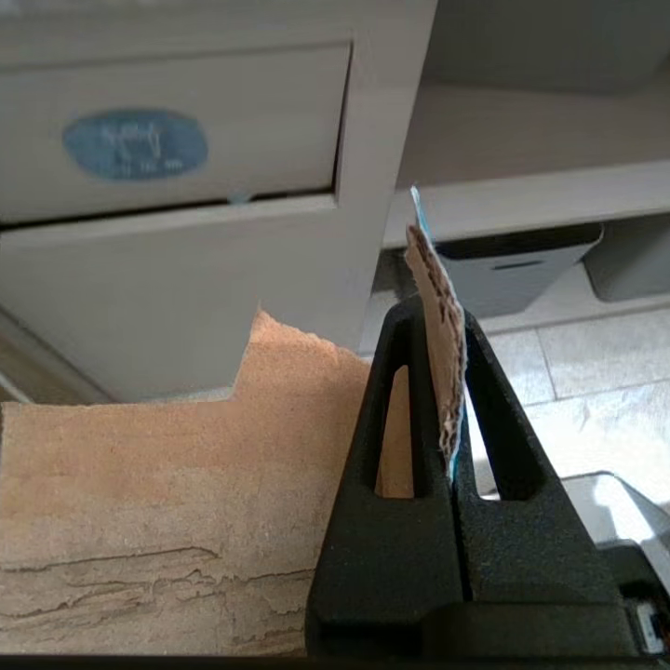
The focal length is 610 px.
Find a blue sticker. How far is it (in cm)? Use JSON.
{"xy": [134, 145], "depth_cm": 45.3}
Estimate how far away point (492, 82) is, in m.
0.781
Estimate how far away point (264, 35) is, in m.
0.371
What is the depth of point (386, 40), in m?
0.398
